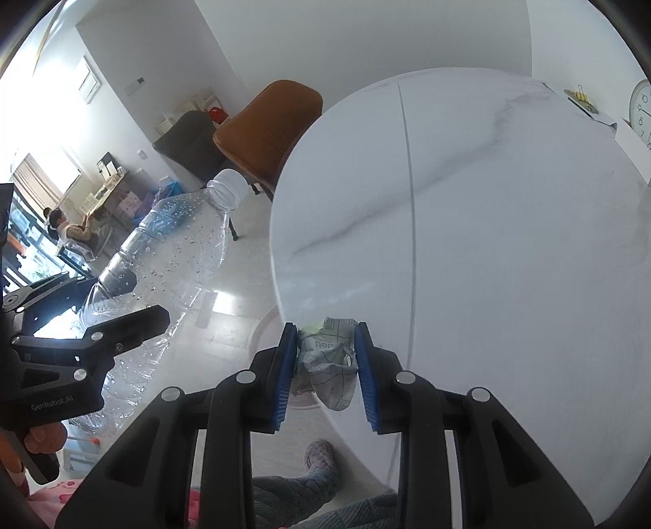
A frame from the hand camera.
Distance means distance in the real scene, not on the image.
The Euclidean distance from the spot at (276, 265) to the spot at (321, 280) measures 7 centimeters.
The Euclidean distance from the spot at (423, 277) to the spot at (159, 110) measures 234 centimeters.
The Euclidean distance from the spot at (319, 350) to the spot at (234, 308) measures 131 centimeters.
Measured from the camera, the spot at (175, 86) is 148 centimeters away.
